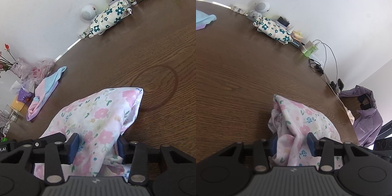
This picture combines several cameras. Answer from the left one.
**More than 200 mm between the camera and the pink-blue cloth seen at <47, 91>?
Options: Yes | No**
Yes

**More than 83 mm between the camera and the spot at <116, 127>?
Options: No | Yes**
Yes

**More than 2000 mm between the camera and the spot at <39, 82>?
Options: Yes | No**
No

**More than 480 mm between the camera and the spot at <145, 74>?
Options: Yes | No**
No

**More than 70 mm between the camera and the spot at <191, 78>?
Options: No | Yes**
Yes

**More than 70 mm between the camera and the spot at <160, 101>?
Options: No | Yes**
Yes

